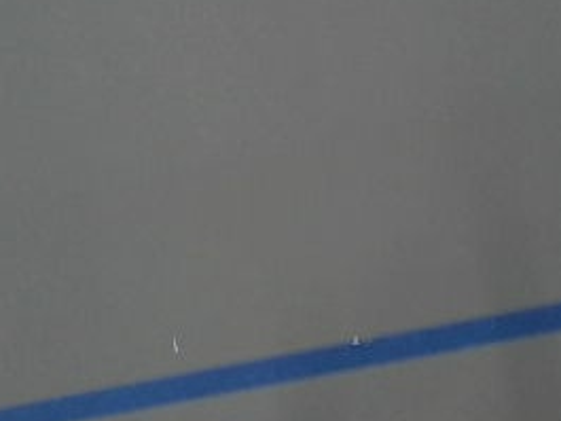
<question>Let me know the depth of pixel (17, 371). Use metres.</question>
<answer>Its depth is about 0.378 m.</answer>
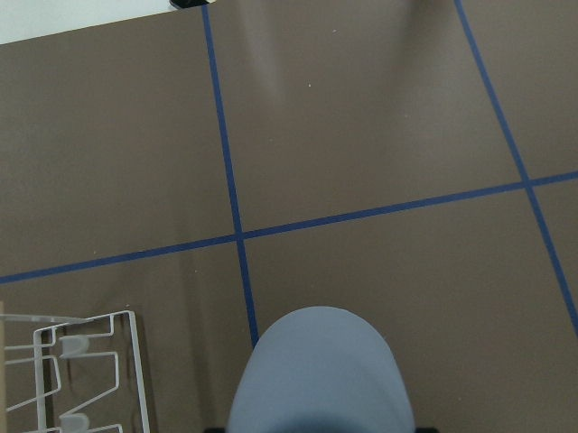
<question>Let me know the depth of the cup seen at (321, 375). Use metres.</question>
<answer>Its depth is about 0.131 m.</answer>
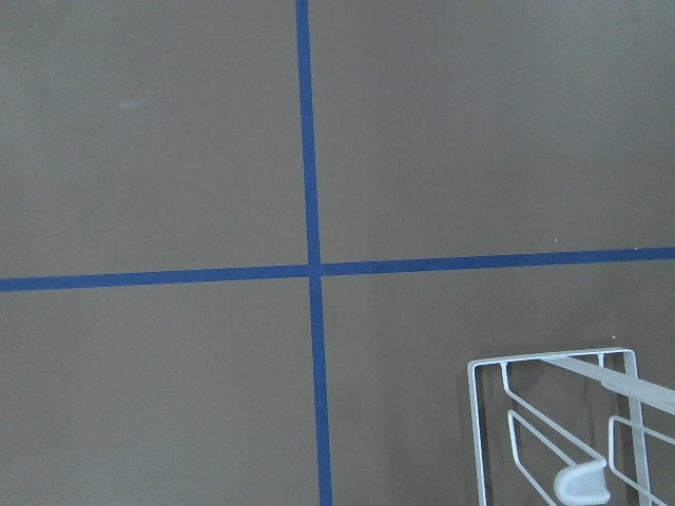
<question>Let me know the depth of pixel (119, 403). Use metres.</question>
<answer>Its depth is about 0.393 m.</answer>
